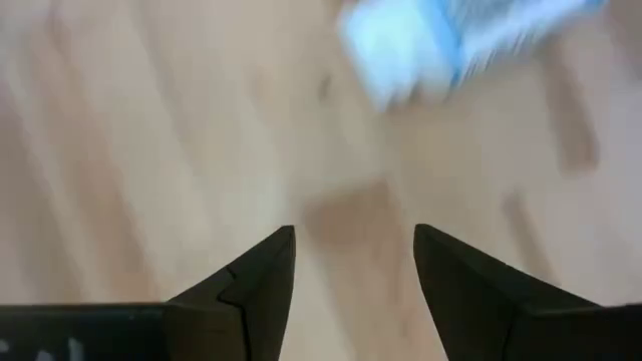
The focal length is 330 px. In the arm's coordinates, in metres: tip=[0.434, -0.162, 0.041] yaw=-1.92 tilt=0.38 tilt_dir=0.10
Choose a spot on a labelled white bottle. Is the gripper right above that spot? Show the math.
Labelled white bottle: pixel (422, 43)
Going straight down, the gripper lands at: (362, 224)
Error right in the image ≈ 0.027 m
Error up in the image ≈ 0.080 m
Image right, in the arm's axes = (cos(yaw), sin(yaw)) = (cos(-1.92), sin(-1.92)) = (-0.342, -0.940)
Image up, in the arm's axes = (-sin(yaw), cos(yaw)) = (0.940, -0.342)
Move = error right × image right + error up × image up = 0.027 × (-0.342, -0.940) + 0.080 × (0.940, -0.342) = (0.066, -0.053) m
New position = tip + move = (0.434, -0.162) + (0.066, -0.053) = (0.500, -0.215) m
Length of the move = √(0.066² + (-0.053)²) = 0.085 m
Lined up (within 0.02 m)? 0.085 ≥ 0.02, so no
